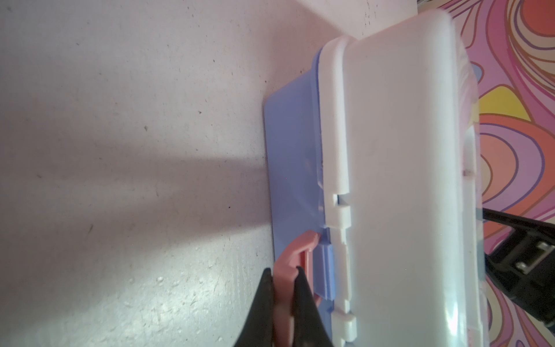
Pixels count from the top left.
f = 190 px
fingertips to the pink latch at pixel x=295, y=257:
14 mm
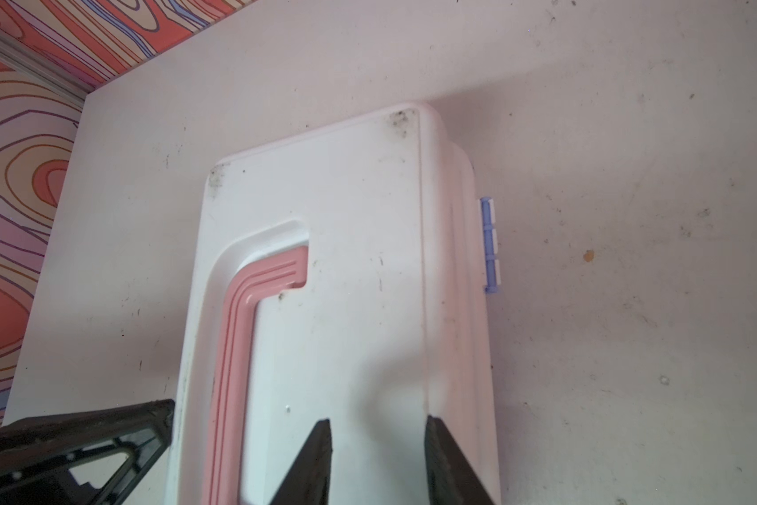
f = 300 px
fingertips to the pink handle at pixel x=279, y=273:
78 mm
